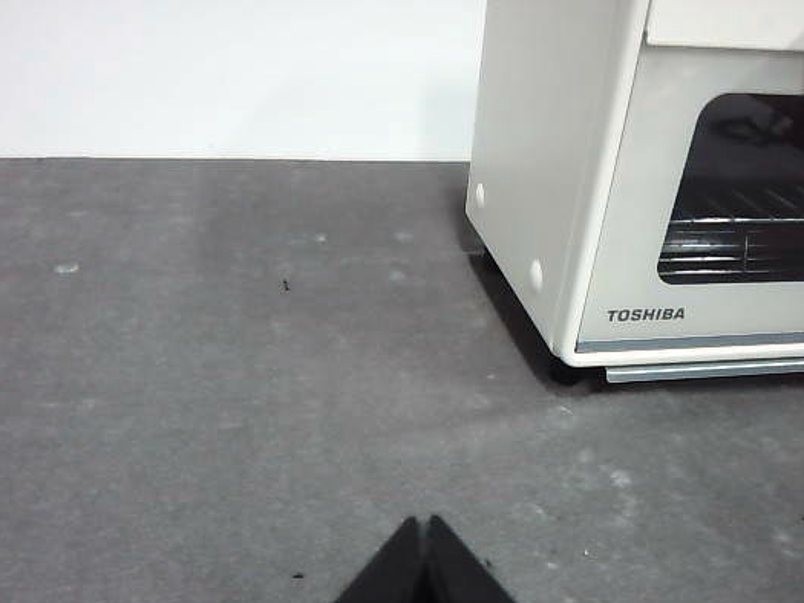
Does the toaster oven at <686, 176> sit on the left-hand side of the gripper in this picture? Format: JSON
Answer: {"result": false}
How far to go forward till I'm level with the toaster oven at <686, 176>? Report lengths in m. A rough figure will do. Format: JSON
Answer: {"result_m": 0.21}
